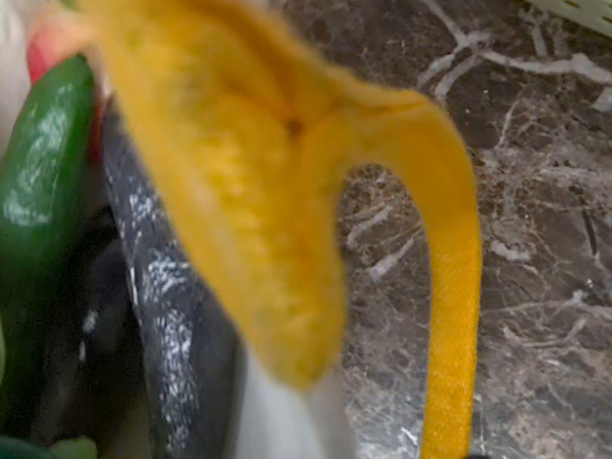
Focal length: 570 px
how far away is the surface at column 518, row 230 from the camera in this shot
1: 219 mm
2: 152 mm
Answer: 1
How far back from the surface at column 33, row 121 is the surface at column 384, row 237 along the optical axis?
1: 63 mm
2: 93 mm
3: 137 mm
4: 202 mm
Answer: 1
Could you estimate how far the surface at column 118, row 312 is from the camera?
1: 50 mm
2: 199 mm
3: 100 mm
Answer: 2
In this picture, how far from the camera is the surface at column 497, row 140?
1: 100 mm
2: 219 mm
Answer: 2
Is the camera more than 84 mm away from the surface at column 77, row 203?
1: Yes
2: No
Answer: 1
What depth does the camera see the surface at column 300, row 384 at?
1: 79 mm
2: 55 mm
Answer: 1
Estimate how far the surface at column 300, row 384 lies from the surface at column 118, row 312 in the physical scene.
1: 94 mm
2: 66 mm
3: 133 mm
Answer: 3
